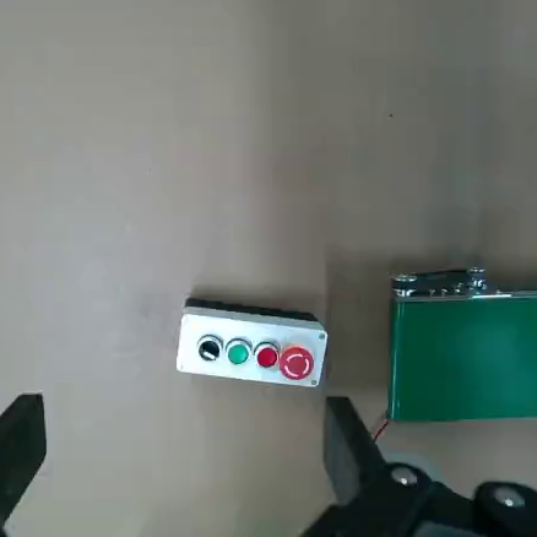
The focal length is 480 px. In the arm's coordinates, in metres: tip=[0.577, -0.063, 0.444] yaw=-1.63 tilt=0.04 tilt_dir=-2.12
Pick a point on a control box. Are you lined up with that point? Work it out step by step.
Control box: pixel (250, 346)
Where the gripper would land: (201, 239)
Offset right in the image ≈ 0.056 m
Offset up in the image ≈ -0.116 m
Image right, in the arm's axes = (cos(yaw), sin(yaw)) = (cos(-1.63), sin(-1.63)) = (-0.059, -0.998)
Image up, in the arm's axes = (-sin(yaw), cos(yaw)) = (0.998, -0.059)
Move = offset right × image right + offset up × image up = 0.056 × (-0.059, -0.998) + (-0.116) × (0.998, -0.059) = (-0.119, -0.049) m
New position = tip + move = (0.577, -0.063) + (-0.119, -0.049) = (0.458, -0.112) m
Length of the move = √((-0.119)² + (-0.049)²) = 0.129 m
Lined up (within 0.02 m)? 0.129 ≥ 0.02, so no
